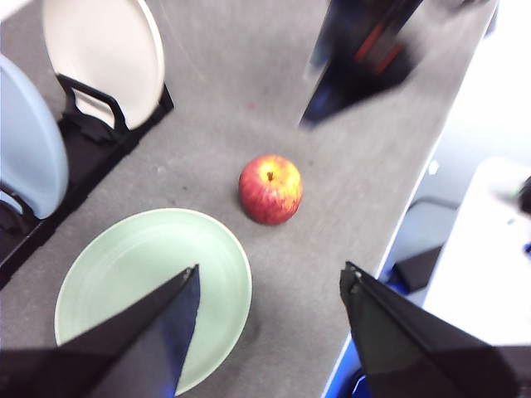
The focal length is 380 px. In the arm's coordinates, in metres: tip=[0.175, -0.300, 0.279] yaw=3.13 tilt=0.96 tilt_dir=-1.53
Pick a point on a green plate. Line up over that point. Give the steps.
Green plate: pixel (148, 248)
Where the gripper would land: (295, 391)
Error right in the picture ≈ -0.164 m
Error up in the picture ≈ 0.149 m
Picture right, in the arm's axes = (cos(yaw), sin(yaw)) = (cos(3.13), sin(3.13)) = (-1.000, 0.012)
Picture up, in the arm's axes = (-sin(yaw), cos(yaw)) = (-0.012, -1.000)
Move = error right * picture right + error up * picture up = -0.164 * (-1.000, 0.012) + 0.149 * (-0.012, -1.000) = (0.162, -0.151) m
Goal = tip + move = (0.175, -0.300) + (0.162, -0.151) = (0.337, -0.451) m
Length of the move = sqrt(0.162^2 + (-0.151)^2) = 0.221 m
Lined up to begin with (within 0.02 m)? 0.221 >= 0.02, so no
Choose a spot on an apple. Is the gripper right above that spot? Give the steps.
Apple: pixel (270, 178)
Where the gripper would land: (295, 391)
Error right in the picture ≈ -0.017 m
Error up in the picture ≈ 0.197 m
Picture right, in the arm's axes = (cos(yaw), sin(yaw)) = (cos(3.13), sin(3.13)) = (-1.000, 0.012)
Picture up, in the arm's axes = (-sin(yaw), cos(yaw)) = (-0.012, -1.000)
Move = error right * picture right + error up * picture up = -0.017 * (-1.000, 0.012) + 0.197 * (-0.012, -1.000) = (0.015, -0.197) m
Goal = tip + move = (0.175, -0.300) + (0.015, -0.197) = (0.190, -0.497) m
Length of the move = sqrt(0.015^2 + (-0.197)^2) = 0.198 m
Lined up (within 0.02 m)? 0.198 >= 0.02, so no
